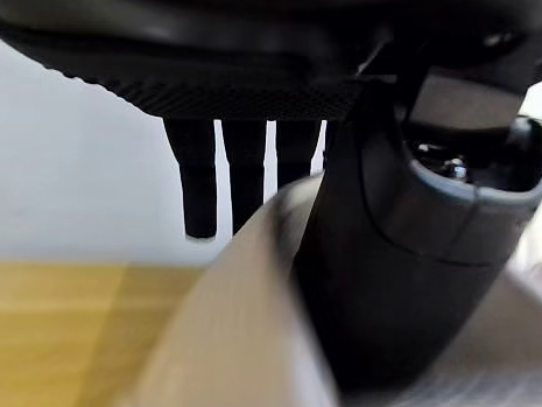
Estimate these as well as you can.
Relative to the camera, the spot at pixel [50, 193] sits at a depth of 184 mm.
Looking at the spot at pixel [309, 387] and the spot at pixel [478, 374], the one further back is the spot at pixel [478, 374].
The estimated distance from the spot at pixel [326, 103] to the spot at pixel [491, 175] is 33 mm.
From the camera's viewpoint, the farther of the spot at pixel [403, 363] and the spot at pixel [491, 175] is the spot at pixel [403, 363].
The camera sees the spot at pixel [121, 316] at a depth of 155 mm.
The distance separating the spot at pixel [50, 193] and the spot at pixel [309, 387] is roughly 169 mm.
